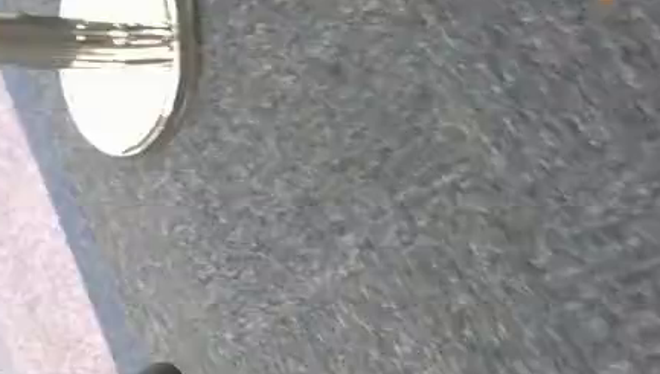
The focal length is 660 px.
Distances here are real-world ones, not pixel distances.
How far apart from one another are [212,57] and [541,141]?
1.498 ft

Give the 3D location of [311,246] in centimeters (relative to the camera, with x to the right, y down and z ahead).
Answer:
(-2.5, 7.4, 81.9)

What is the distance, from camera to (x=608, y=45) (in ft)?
1.932

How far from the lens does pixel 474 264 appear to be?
2.243ft

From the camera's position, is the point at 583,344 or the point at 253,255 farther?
the point at 253,255

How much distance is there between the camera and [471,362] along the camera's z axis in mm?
694

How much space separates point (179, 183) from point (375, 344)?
0.390m

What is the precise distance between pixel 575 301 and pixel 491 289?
3.15 inches

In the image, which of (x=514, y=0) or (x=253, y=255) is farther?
(x=253, y=255)

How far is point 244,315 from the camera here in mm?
913

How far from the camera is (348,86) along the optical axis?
0.760 metres

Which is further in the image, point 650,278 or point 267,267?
point 267,267

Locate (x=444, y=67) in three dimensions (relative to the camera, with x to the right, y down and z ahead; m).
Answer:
(0.108, -0.115, 0.685)

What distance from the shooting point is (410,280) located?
2.407ft

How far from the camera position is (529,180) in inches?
25.24

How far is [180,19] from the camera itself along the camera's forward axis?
91.3 cm

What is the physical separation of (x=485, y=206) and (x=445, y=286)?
0.096 metres

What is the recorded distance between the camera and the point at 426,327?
726 millimetres

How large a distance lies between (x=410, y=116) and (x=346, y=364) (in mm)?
306

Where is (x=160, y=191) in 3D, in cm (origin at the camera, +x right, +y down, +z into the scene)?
(-26.3, 0.7, 100.2)

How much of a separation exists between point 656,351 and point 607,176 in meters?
0.154
